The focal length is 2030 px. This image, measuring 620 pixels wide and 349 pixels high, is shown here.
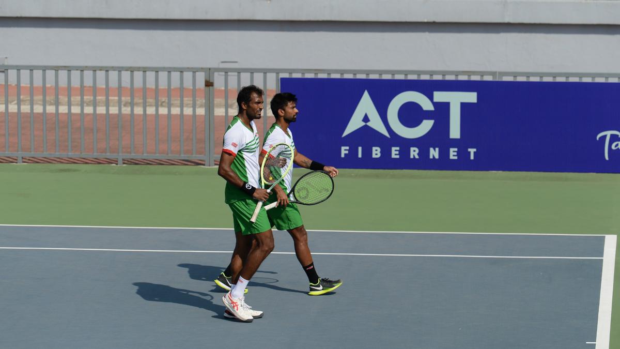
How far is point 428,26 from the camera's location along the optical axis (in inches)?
2270

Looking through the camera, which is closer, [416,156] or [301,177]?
[301,177]

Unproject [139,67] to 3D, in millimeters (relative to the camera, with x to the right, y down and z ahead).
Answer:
(-2995, -1873, 35656)

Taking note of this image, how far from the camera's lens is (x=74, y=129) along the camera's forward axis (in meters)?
46.7

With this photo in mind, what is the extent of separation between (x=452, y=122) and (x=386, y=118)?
3.72 ft

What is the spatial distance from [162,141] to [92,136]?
174cm

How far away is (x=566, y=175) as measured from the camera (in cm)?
3497

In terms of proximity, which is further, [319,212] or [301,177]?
[319,212]

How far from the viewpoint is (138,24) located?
2322 inches

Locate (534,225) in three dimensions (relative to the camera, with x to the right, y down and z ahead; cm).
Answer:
(293, 66, 2641)

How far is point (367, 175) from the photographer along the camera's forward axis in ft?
114

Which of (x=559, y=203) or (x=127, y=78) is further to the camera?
(x=127, y=78)

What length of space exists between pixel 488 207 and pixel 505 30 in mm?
28796

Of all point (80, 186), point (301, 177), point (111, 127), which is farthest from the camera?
point (111, 127)

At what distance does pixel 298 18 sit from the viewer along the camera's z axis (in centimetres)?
5759

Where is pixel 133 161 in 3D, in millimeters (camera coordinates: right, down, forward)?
(-3285, -249, 37625)

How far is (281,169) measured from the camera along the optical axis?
17828mm

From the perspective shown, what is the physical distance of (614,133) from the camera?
112 feet

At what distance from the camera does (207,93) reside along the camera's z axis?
1415 inches

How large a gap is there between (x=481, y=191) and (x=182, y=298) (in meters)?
14.0

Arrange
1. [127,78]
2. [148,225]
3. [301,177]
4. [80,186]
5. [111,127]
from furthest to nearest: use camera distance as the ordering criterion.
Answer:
[127,78], [111,127], [80,186], [148,225], [301,177]

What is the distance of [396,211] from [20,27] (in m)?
32.8

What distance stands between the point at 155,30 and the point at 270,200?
134 feet
